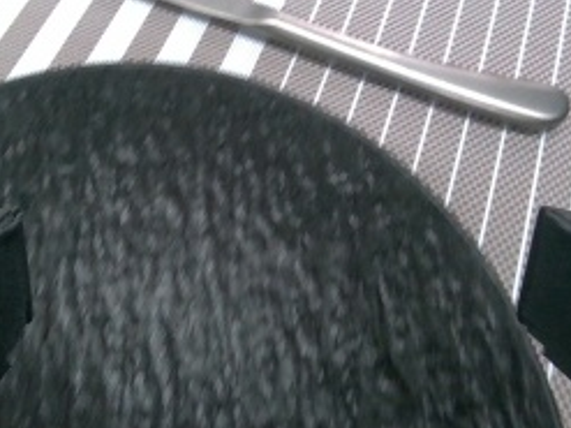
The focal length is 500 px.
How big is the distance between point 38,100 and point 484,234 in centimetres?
14.2

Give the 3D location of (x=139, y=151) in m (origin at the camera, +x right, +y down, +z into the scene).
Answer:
(-0.042, -0.018, 0.141)

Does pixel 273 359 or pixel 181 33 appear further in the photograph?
pixel 181 33

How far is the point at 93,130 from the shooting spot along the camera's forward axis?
0.459 feet

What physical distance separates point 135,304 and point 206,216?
0.101 feet

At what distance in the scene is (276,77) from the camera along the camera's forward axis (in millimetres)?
175

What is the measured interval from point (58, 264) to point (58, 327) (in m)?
0.017

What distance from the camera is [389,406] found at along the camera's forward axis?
0.128 m

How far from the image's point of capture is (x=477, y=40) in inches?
7.56

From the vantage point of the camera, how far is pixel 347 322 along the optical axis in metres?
0.134

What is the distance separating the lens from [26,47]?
168 millimetres

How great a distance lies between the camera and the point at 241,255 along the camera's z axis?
0.452 ft

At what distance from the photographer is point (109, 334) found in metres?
0.128

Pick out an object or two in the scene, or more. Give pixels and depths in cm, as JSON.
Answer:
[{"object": "dark plate", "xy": [199, 299], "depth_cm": 13.4}, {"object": "knife", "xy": [292, 21], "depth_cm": 17.9}, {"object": "placemat", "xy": [477, 21], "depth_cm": 19.5}]

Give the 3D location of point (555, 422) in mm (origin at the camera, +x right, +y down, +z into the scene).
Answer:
(61, 47, 124)

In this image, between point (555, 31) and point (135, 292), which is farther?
point (555, 31)

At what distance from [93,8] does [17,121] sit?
0.065 meters

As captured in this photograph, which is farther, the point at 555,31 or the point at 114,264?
the point at 555,31
